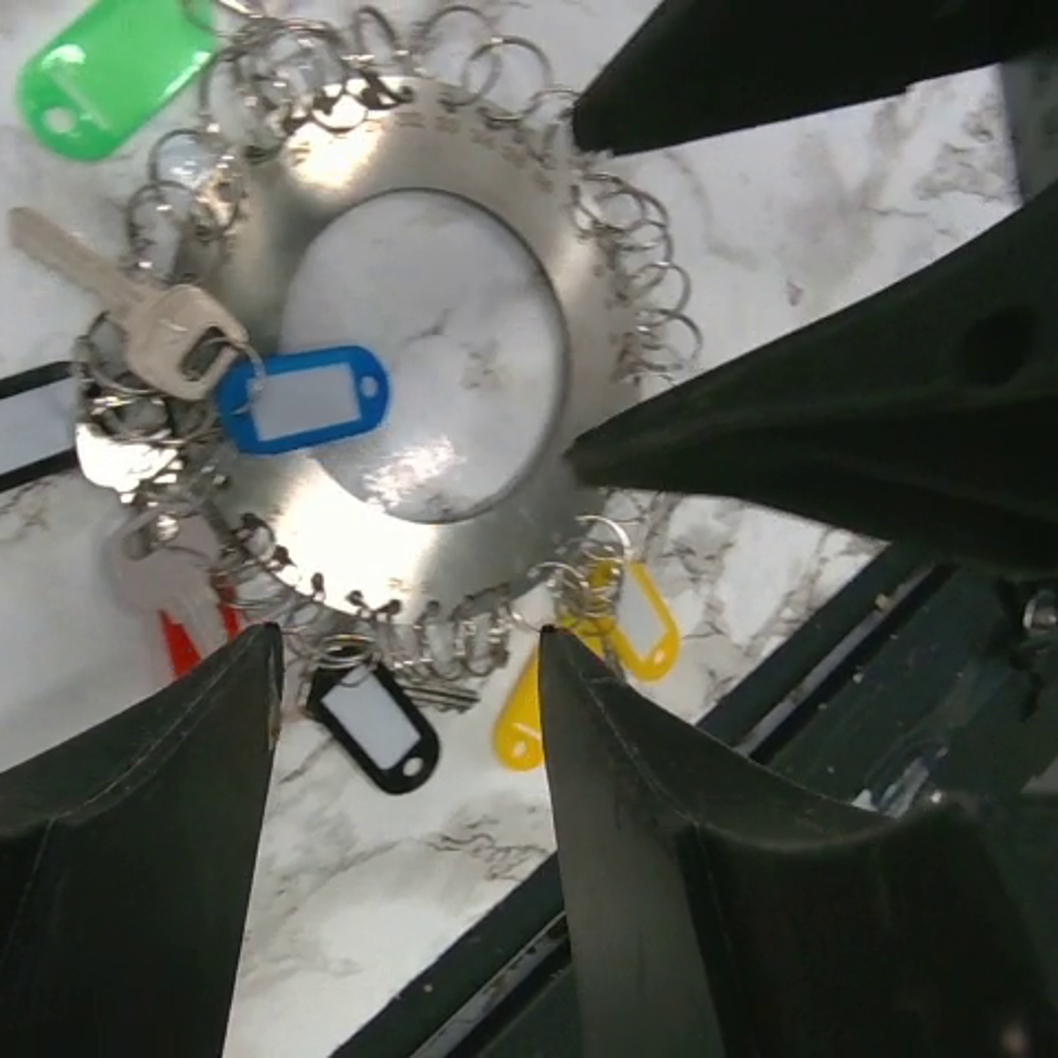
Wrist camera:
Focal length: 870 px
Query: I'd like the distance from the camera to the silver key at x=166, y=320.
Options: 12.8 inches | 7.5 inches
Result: 7.5 inches
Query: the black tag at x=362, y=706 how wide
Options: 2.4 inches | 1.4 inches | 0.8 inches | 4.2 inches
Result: 0.8 inches
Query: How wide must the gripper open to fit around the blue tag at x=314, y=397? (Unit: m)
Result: 0.022 metres
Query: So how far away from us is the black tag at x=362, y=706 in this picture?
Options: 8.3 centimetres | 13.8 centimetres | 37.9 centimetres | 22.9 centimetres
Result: 22.9 centimetres
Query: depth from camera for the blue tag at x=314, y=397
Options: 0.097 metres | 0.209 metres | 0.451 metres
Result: 0.209 metres
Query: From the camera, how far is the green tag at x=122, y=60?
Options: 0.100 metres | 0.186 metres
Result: 0.186 metres
